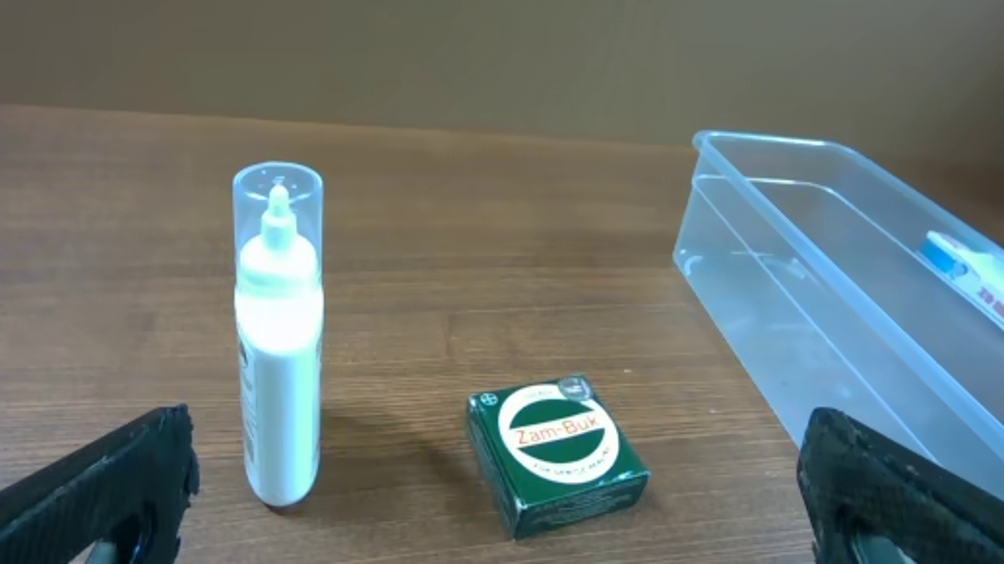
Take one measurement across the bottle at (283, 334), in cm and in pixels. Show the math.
Real span ≈ 2.9 cm
Edge pixels: (237, 335), (322, 334)
Span in the image = √((322 − 237)² + (335 − 334)²) = 85 px
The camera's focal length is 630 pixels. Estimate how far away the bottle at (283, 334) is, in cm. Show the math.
Depth = focal length × real span ÷ span in the image = 630 × 2.9 ÷ 85 = 21.5 cm
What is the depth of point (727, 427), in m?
0.338
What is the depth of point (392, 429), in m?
0.304
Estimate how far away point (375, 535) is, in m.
0.256
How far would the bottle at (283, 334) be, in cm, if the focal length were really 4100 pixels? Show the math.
Depth = focal length × real span ÷ span in the image = 4100 × 2.9 ÷ 85 = 139.9 cm
